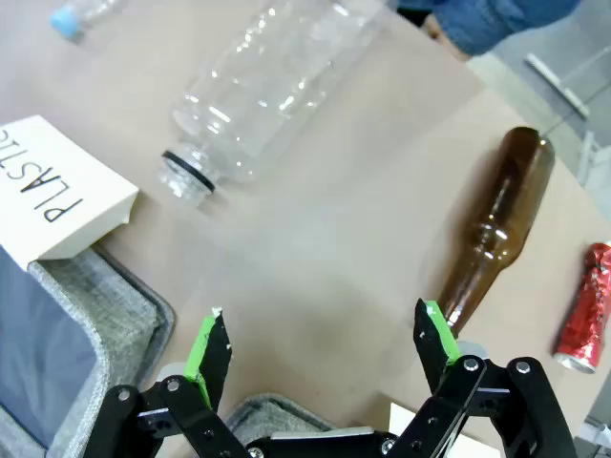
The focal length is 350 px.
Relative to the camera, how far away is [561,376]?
224 mm

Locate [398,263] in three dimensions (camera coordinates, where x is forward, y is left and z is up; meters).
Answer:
(0.242, -0.071, -0.018)

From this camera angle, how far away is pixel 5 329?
0.196m

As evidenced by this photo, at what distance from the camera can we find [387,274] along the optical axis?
0.242m

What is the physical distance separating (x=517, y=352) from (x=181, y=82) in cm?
32.9

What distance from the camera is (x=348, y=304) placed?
0.788ft

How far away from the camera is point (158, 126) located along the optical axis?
226 millimetres

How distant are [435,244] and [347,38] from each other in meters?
0.162

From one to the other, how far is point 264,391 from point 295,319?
0.056 meters

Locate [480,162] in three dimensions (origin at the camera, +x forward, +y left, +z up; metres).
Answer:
(0.231, -0.135, 0.057)

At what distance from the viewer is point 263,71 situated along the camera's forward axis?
0.221 m

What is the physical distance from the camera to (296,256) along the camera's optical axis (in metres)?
0.240

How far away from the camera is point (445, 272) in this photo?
0.770ft

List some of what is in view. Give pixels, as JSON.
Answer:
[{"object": "brown bottle", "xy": [492, 230]}, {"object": "red can", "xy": [584, 307]}]

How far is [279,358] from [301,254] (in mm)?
74
